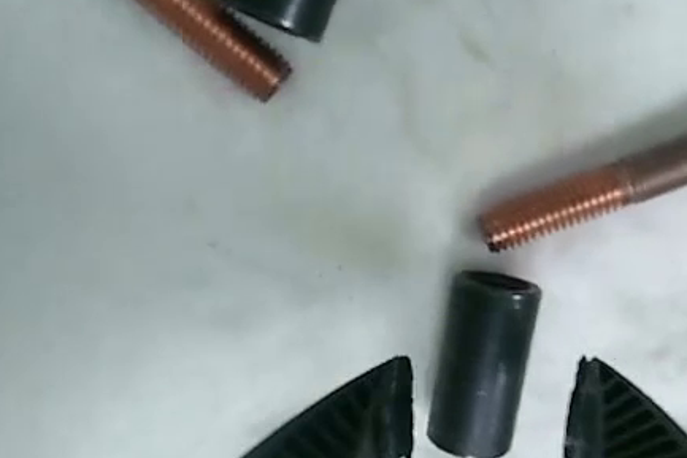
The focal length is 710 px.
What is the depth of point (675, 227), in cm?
15.4
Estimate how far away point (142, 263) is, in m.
0.140
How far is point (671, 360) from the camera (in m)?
0.161
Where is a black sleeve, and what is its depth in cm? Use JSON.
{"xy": [486, 320], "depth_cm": 13.9}
